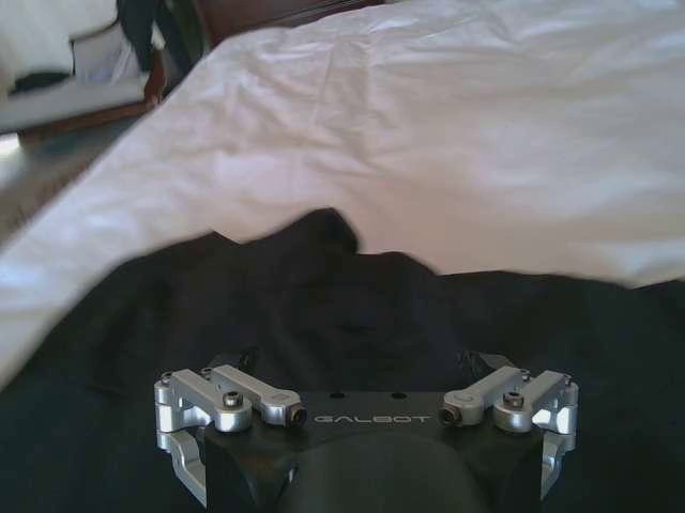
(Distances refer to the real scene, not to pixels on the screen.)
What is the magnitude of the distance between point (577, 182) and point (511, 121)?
0.449 ft

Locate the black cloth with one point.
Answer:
(322, 310)

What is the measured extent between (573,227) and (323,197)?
0.806 ft

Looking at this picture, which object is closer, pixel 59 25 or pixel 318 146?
pixel 318 146

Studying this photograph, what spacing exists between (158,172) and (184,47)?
7.473ft

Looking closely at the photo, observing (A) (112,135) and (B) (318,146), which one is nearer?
(B) (318,146)

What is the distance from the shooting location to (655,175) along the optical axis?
0.369 meters

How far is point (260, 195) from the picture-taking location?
49.9 cm

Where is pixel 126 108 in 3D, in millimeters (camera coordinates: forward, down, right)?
(2748, -998, -1395)

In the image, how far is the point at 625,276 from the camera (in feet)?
0.984

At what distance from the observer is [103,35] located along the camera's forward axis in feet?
10.166

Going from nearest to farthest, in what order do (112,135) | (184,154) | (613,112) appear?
1. (613,112)
2. (184,154)
3. (112,135)

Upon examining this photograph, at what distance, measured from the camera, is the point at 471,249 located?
14.34 inches

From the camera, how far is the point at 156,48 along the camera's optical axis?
2511 mm

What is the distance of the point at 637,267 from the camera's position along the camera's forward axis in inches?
11.91

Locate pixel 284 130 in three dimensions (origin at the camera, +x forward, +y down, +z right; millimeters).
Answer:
(623, -191, -80)

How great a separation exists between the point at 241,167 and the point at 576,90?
0.437 meters

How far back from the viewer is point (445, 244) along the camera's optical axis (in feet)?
1.236
